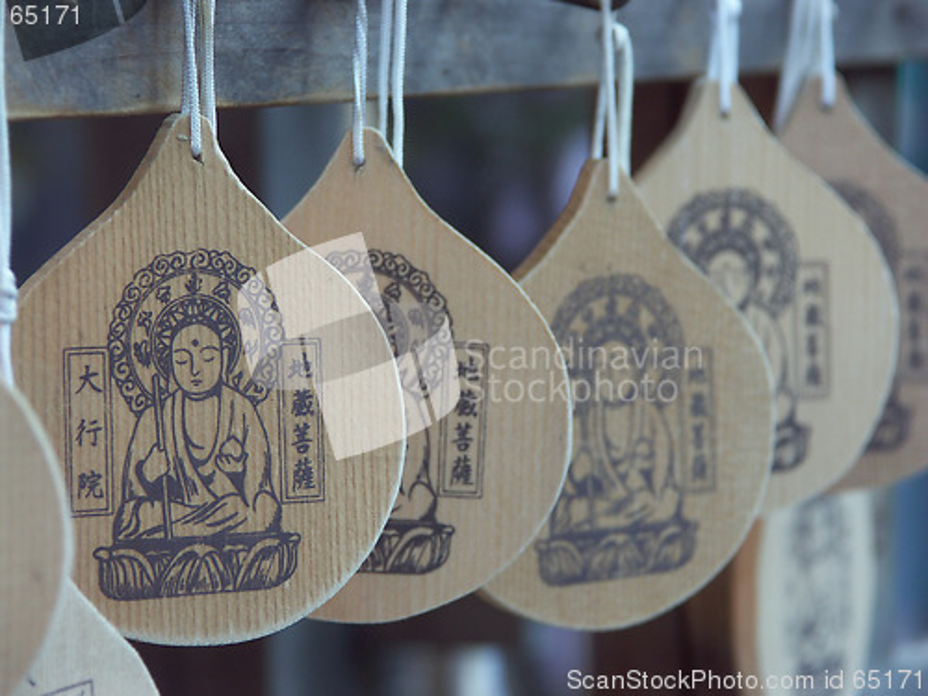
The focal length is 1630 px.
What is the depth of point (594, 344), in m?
0.417
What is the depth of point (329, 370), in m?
0.358
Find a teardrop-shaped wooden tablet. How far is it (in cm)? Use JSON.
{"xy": [208, 407], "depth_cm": 35.3}
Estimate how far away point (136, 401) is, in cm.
35.0
